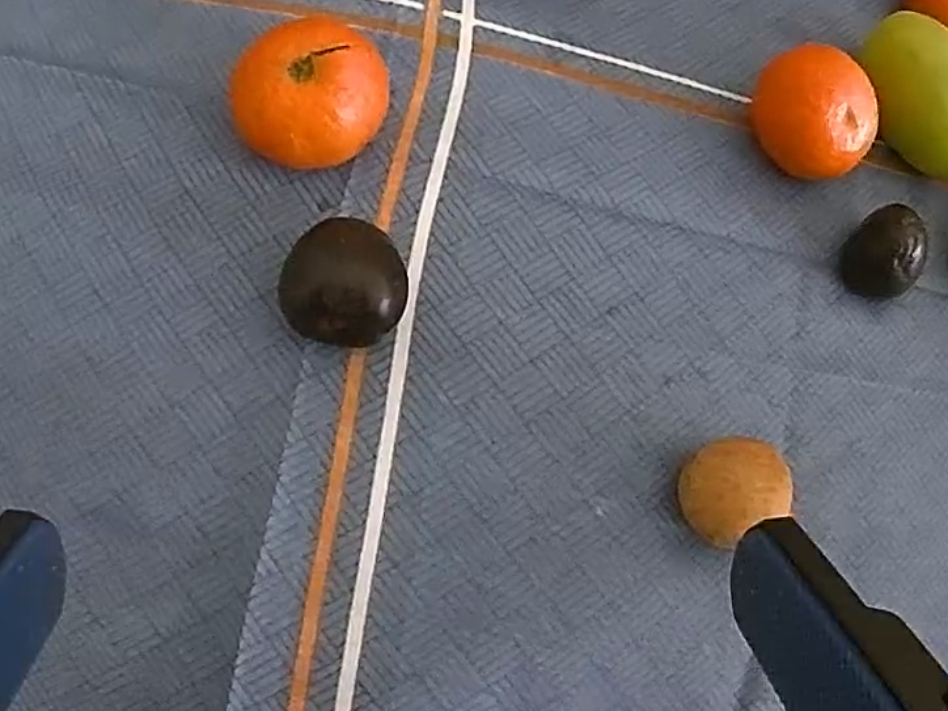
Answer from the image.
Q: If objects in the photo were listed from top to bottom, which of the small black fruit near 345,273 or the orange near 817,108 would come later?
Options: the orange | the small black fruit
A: the small black fruit
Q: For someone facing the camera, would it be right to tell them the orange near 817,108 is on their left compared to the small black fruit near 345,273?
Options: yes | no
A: yes
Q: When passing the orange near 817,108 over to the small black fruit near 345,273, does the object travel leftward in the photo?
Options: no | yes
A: yes
